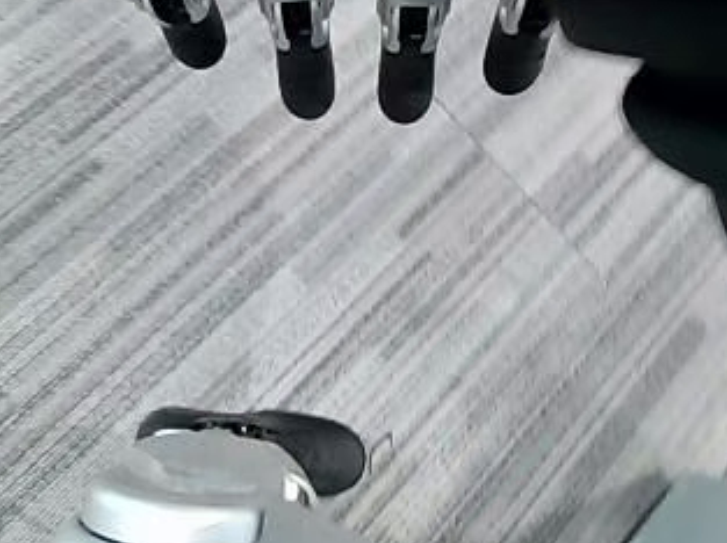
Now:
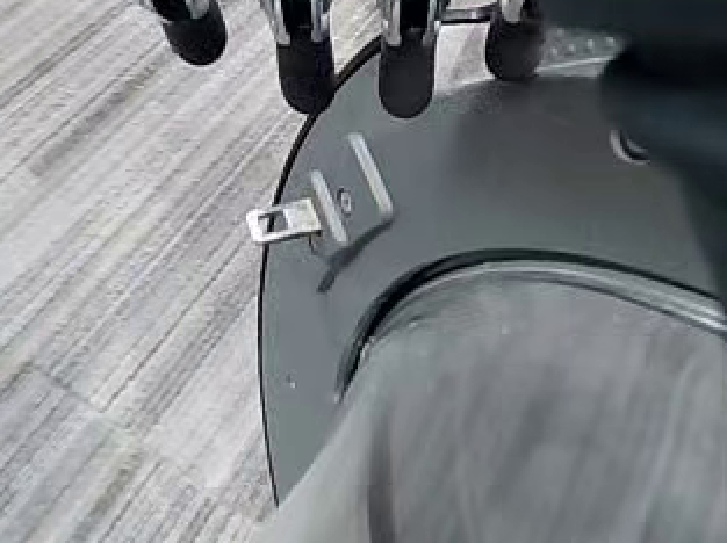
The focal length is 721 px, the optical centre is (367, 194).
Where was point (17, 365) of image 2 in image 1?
hidden
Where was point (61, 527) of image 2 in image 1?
[428, 189]
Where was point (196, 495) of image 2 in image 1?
[520, 194]
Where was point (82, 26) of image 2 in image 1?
out of view
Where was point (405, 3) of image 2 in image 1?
on the gripper
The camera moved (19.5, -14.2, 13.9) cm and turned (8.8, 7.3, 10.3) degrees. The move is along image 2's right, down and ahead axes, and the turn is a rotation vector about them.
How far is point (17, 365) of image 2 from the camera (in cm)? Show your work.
Match in image 1: hidden, so can't triangulate
Depth ≈ 54.0 cm
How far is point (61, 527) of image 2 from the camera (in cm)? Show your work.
Match in image 1: (428, 189)
Lens distortion: small
Corrected for the turn = (428, 189) rotated by (-8.8, -7.3, -10.3) degrees = (345, 297)
Shift in x = 345 - 61 = 284 px
Pixels from centre = 345 - 367 = -22 px
Depth = (focal length * move right - pixels from centre * move ahead) / shift = (721 * 19.5 - (-22) * 13.9) / 284 = (14059.5 - (-305.8)) / 284 = 14365.3 / 284 = 50.6 cm
